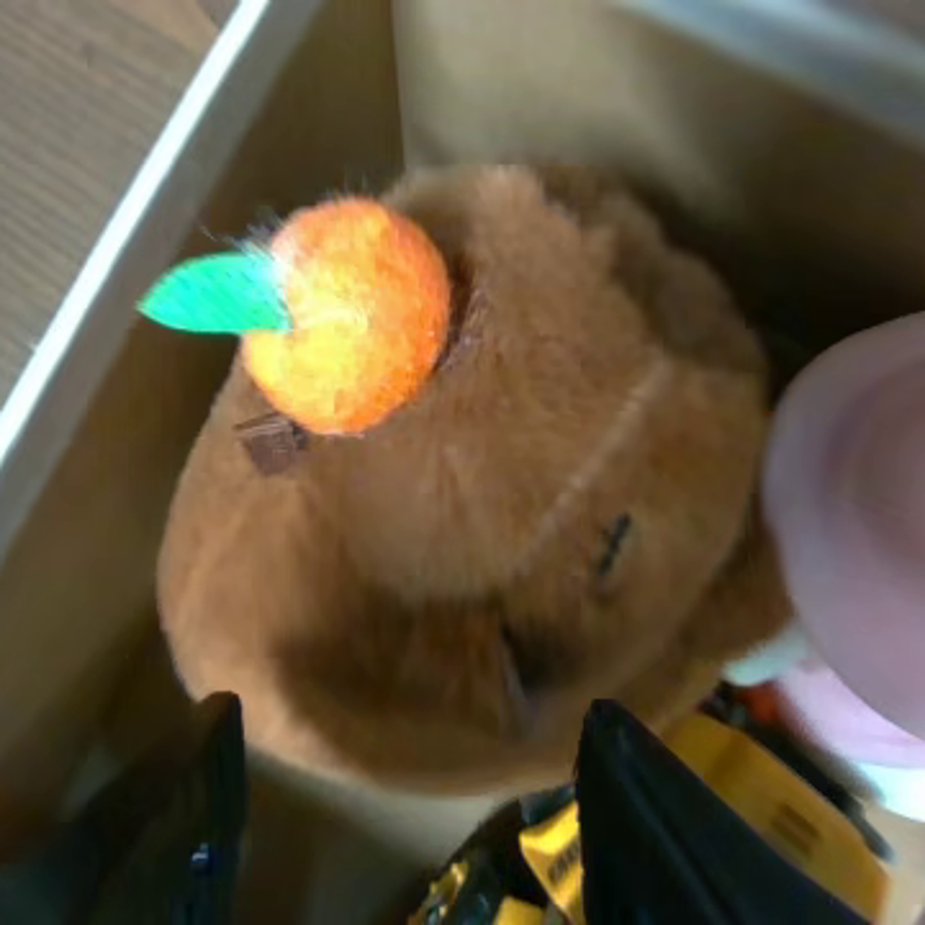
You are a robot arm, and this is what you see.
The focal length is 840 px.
the plush distance (gripper tips) - 0.030 metres
